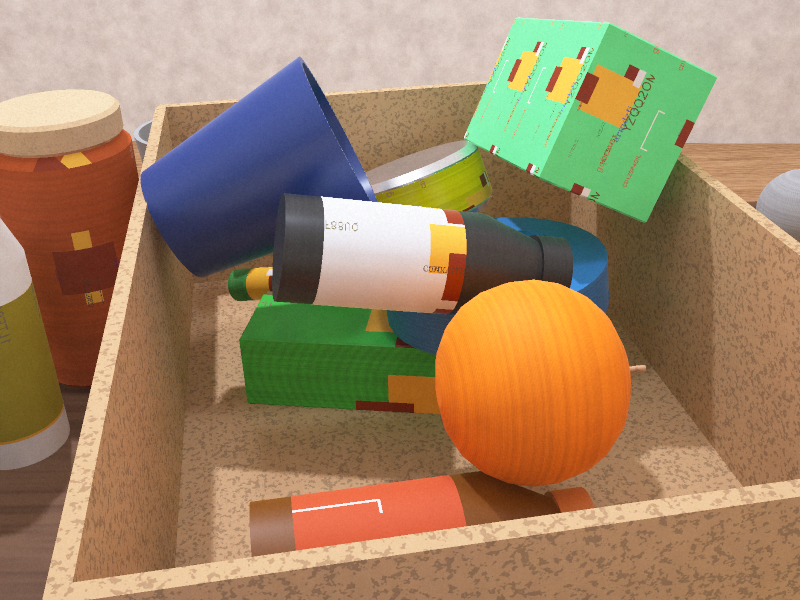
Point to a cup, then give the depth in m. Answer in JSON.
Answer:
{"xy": [250, 172], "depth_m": 0.382}

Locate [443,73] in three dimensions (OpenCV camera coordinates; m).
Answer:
(0.142, -0.740, 2.898)

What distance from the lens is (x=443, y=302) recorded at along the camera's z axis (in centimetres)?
36.1

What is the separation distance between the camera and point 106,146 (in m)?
0.429

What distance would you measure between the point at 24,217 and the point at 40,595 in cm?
17.7

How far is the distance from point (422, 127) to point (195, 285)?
0.177m

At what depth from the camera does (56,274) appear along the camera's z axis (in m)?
0.439

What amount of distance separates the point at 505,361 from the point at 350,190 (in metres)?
0.123

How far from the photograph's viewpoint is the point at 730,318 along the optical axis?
0.391 m

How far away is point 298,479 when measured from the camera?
40.7cm

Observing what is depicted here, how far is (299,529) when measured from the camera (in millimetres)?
307

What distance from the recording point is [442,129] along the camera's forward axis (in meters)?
0.554

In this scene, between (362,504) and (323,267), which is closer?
(362,504)

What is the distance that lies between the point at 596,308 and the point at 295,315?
18.6 centimetres

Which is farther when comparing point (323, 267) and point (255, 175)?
point (255, 175)

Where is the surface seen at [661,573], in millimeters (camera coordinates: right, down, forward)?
(66, 70, 226)

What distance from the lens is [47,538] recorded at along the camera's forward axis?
38.2cm

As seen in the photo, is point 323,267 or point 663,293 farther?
point 663,293

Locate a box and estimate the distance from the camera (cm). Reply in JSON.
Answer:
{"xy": [590, 110], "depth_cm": 39.0}
